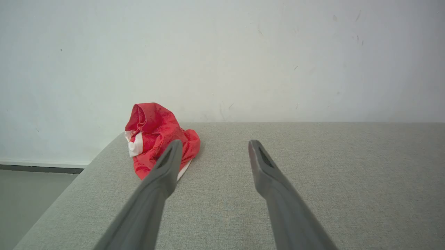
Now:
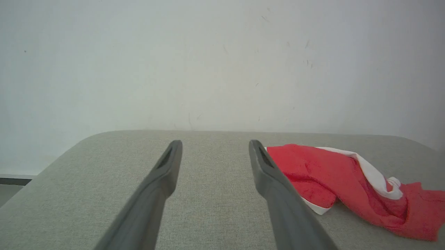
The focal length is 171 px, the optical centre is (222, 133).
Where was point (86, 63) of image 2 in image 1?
[117, 58]
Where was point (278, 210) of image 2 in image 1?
on the gripper
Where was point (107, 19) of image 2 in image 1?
[134, 10]
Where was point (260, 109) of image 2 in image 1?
[298, 96]
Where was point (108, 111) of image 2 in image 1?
hidden
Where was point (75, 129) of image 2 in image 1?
[112, 123]
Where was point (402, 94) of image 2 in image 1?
out of view
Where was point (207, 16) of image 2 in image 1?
out of view
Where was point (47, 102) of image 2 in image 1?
[85, 98]
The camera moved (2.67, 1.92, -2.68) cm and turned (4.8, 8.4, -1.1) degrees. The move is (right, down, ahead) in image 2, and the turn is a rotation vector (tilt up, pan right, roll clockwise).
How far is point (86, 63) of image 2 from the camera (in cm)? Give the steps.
Match in image 1: (117, 58)
Lens distortion: too large to triangulate
Estimated depth ≈ 53.6 cm
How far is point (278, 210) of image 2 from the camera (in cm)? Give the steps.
Match in image 1: it moves with the camera, so can't triangulate
Estimated depth ≈ 6.6 cm
